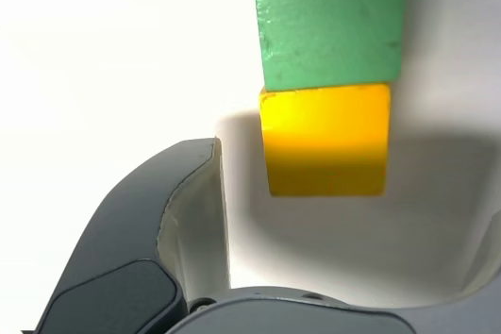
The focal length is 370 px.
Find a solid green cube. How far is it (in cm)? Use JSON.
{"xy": [329, 5], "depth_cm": 10.4}
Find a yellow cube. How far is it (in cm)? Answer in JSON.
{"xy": [325, 133], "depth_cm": 12.0}
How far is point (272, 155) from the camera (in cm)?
12.6
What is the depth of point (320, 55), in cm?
11.1
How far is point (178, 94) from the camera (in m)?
0.172
